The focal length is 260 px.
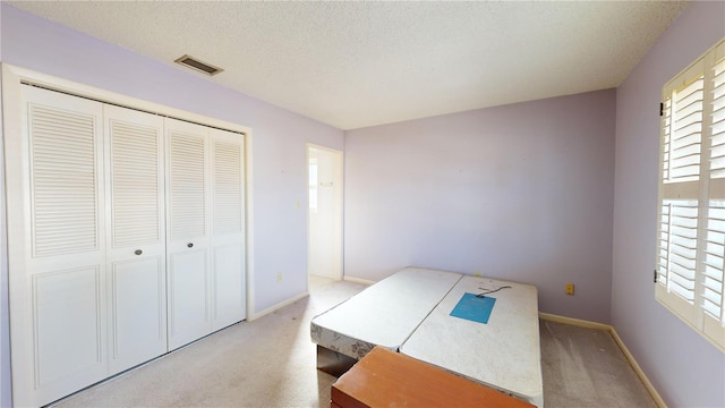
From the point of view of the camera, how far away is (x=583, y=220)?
8.93 ft

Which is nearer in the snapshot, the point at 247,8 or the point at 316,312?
the point at 247,8

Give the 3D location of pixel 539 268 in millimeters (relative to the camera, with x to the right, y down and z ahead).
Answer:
(1971, 712, 2920)

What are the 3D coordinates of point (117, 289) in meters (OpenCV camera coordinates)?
(-1.81, 0.63, 1.94)

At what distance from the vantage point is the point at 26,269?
5.12 feet

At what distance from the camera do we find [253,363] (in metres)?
2.12

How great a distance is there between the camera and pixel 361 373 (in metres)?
1.23

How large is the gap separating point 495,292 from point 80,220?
11.3 feet

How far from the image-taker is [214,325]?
2.57 metres

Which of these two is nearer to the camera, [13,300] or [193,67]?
[13,300]

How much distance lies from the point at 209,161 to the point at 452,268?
9.97 feet

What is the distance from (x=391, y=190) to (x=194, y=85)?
259cm

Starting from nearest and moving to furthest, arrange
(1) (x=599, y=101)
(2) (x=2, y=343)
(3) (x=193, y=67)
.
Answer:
(2) (x=2, y=343) → (3) (x=193, y=67) → (1) (x=599, y=101)

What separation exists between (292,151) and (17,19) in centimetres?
214

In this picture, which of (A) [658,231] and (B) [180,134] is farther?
(B) [180,134]

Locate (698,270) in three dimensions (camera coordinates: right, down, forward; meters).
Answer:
(1.67, 0.33, 1.31)

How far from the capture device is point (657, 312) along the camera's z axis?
1.75 meters

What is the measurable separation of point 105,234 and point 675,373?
376cm

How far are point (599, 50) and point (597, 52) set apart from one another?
0.10ft

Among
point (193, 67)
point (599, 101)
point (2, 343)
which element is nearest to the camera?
point (2, 343)

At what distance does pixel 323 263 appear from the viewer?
4.48m

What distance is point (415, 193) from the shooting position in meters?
3.66

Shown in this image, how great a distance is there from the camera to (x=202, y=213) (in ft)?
8.10
